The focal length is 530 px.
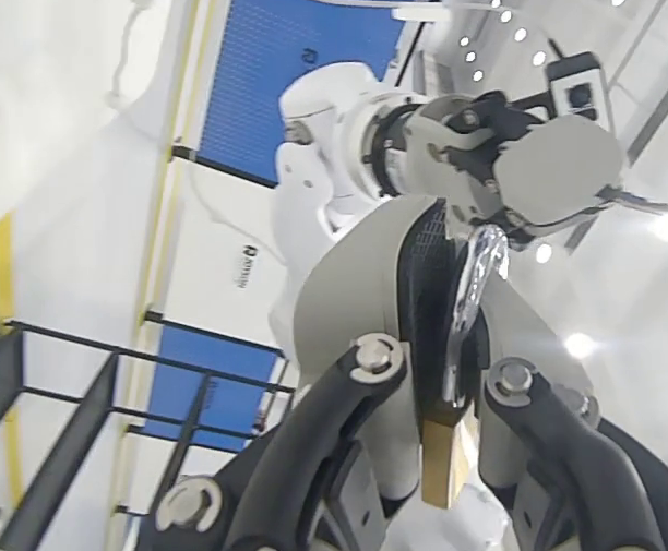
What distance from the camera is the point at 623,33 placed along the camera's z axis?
629.4cm

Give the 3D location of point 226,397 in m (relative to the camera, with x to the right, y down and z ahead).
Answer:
(-0.868, 1.009, 4.671)

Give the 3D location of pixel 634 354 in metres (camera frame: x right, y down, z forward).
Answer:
(3.543, 0.970, 5.674)

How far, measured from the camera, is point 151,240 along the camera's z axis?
384.0cm

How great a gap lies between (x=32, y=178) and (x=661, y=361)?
6.284 meters

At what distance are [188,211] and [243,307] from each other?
34.00 inches

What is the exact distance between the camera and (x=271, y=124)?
11.065ft

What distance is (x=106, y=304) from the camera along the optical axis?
3.419 m

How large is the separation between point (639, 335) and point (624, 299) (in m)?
0.519

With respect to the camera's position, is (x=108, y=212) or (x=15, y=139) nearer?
(x=15, y=139)

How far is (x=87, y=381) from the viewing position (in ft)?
11.092

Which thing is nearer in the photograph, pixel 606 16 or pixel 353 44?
pixel 353 44

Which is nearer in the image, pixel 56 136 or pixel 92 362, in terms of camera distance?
pixel 56 136

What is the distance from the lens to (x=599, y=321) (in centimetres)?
630.6

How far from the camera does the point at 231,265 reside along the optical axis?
4.122 m

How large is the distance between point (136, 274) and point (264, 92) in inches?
60.34

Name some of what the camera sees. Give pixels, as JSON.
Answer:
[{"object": "silver shackle", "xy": [477, 277]}]

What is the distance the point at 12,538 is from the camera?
172.4 centimetres
